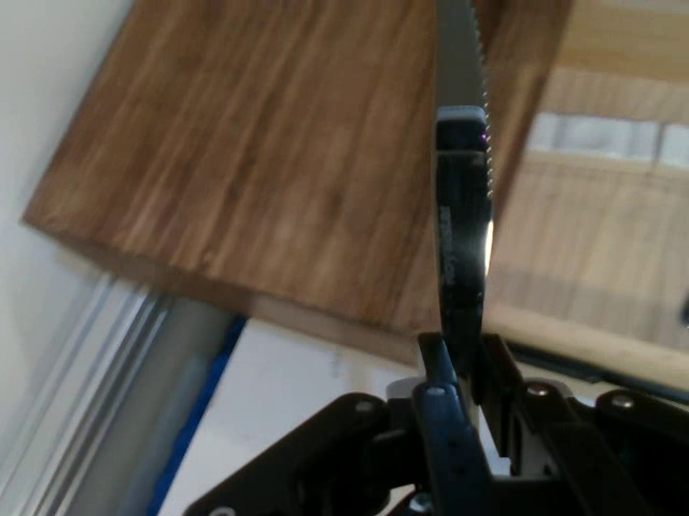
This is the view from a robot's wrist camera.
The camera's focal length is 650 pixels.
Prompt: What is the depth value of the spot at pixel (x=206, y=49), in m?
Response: 0.588

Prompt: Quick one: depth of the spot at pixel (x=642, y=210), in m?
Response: 0.554

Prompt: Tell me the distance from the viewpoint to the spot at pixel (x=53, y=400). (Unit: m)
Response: 0.647

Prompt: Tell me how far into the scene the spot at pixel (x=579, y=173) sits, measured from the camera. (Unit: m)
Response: 0.577

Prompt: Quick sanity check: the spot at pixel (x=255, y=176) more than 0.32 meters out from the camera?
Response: yes

